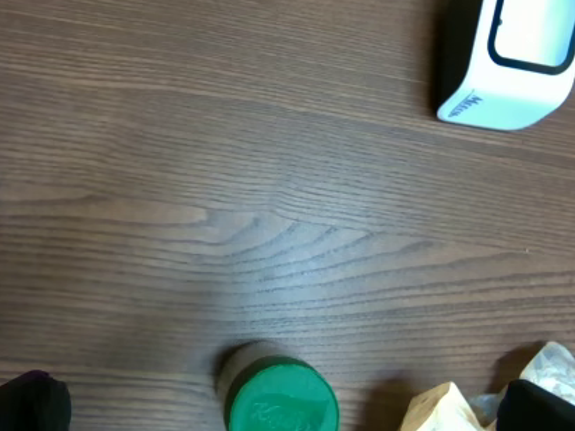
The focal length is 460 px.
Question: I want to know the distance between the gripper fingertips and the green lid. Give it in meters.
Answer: 0.175 m

